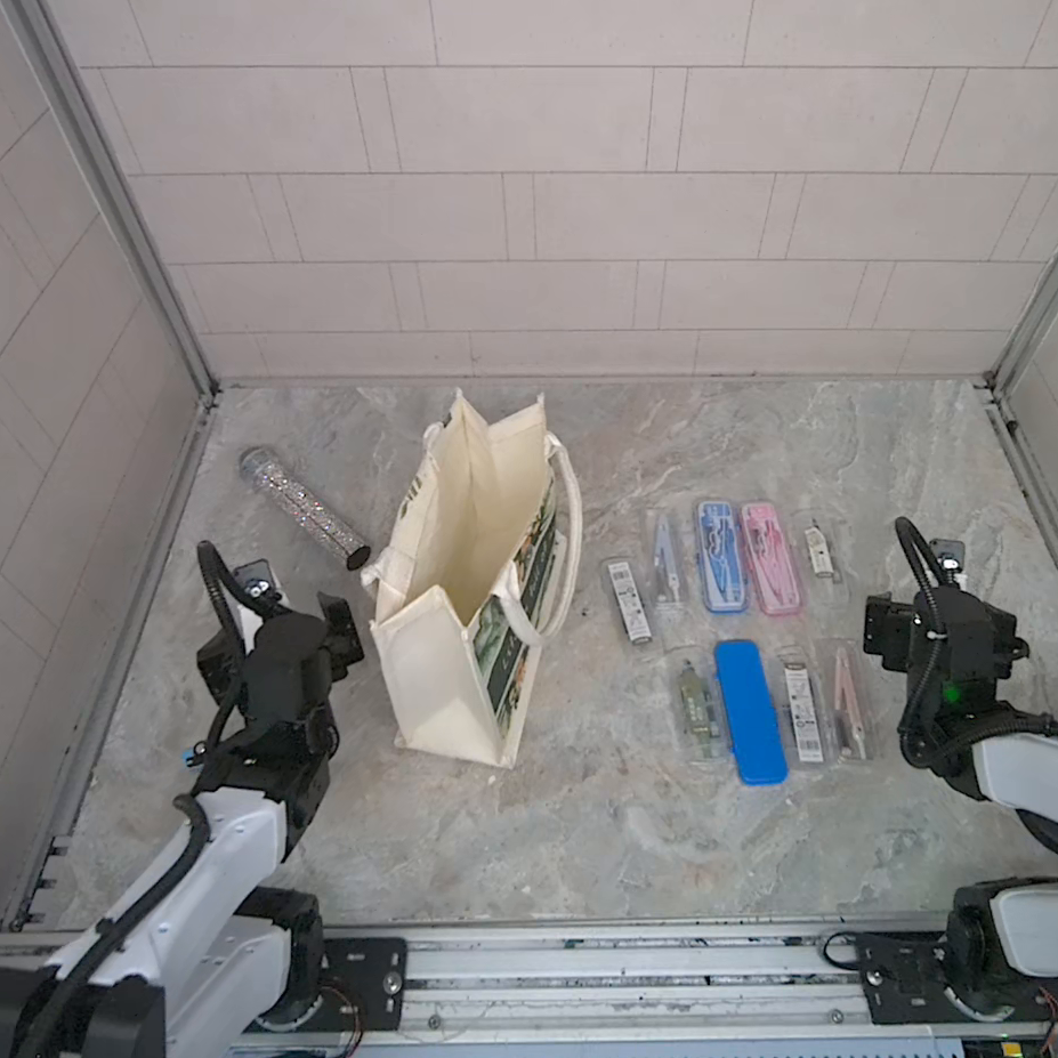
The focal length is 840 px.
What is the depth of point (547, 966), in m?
0.753
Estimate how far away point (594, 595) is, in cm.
98.9
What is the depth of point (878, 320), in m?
1.173
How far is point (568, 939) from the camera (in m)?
0.764
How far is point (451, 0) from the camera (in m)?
0.853
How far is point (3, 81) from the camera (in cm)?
83.1
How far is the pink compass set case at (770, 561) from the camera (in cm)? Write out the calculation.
Physical size ≈ 14.6 cm
Edge pixels: (758, 504), (783, 618)
Apparent size = sqrt((783 - 758)^2 + (618 - 504)^2) = 117 px
Distance from the camera = focal length * physical size / apparent size = 840 * 14.6 / 117 = 104.8 cm
